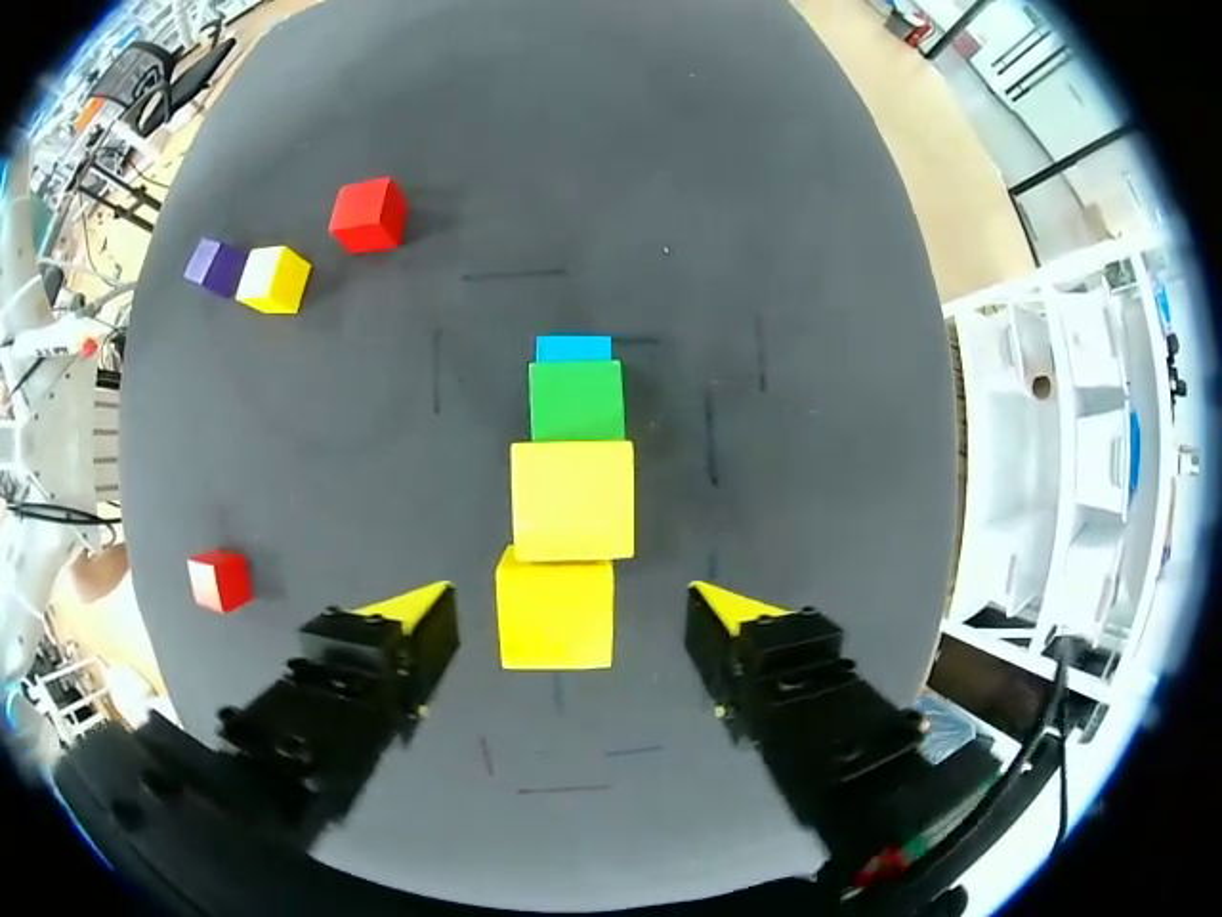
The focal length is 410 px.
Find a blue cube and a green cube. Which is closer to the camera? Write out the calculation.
Blue cube: at (569, 348), depth ≈ 15.7 cm
Green cube: at (575, 400), depth ≈ 12.8 cm
Compare the depths: 12.8 < 15.7
Closer to the camera: green cube
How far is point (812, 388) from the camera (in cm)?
19.4
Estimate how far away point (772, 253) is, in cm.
19.3
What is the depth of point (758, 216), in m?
0.193
